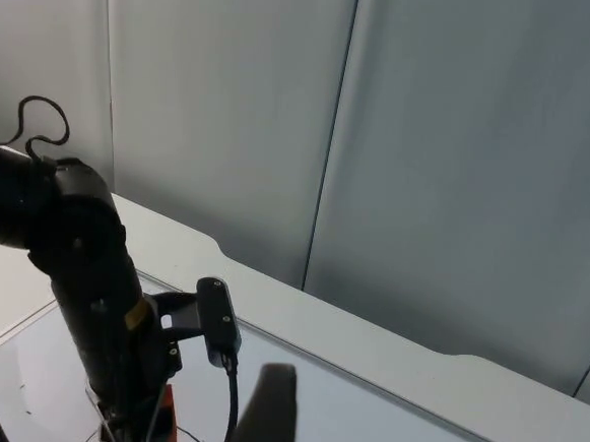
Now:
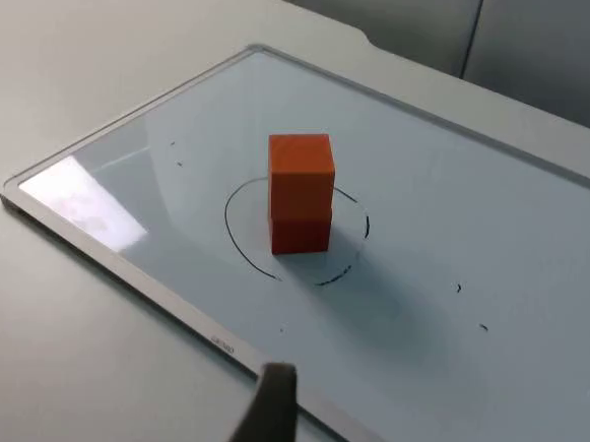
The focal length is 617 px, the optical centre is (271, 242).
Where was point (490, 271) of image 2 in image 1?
out of view
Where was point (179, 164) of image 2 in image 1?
[28, 412]
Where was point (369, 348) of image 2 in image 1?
out of view
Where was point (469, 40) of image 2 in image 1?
[308, 252]
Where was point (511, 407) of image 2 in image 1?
out of view
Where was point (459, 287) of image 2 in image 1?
out of view
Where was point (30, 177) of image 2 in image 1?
out of view
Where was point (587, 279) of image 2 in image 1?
out of view
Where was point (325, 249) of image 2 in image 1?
out of view
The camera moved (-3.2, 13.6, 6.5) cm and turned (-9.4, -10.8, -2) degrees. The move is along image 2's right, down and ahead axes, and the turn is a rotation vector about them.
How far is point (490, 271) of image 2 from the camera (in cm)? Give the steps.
In image 1: out of view, so can't triangulate
Estimated depth: about 53.3 cm
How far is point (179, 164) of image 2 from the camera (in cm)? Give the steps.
In image 1: (28, 412)
Lens distortion: small
Corrected for the turn = (28, 412) rotated by (9.4, 10.8, 2) degrees = (156, 295)
Parallax in y = 295 - 164 = 131 px
Pixels from centre = 295 - 242 = 53 px
Depth = (focal length * move down - pixels from centre * move ahead) / parallax = (617 * 13.6 - 53 * 6.5) / 131 = (8391.2 - 344.5) / 131 = 8046.7 / 131 = 61.4 cm
